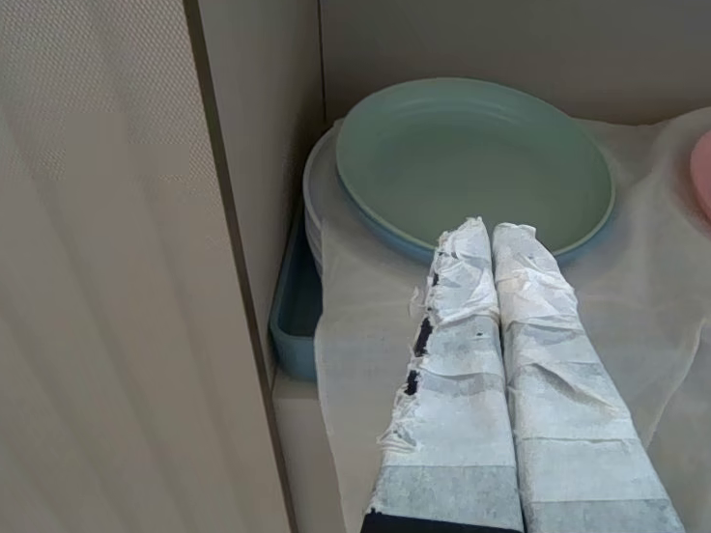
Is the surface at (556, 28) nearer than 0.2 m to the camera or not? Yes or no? No
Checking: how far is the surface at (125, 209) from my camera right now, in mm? Around 285 mm
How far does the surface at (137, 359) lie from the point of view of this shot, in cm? Around 35.9 cm
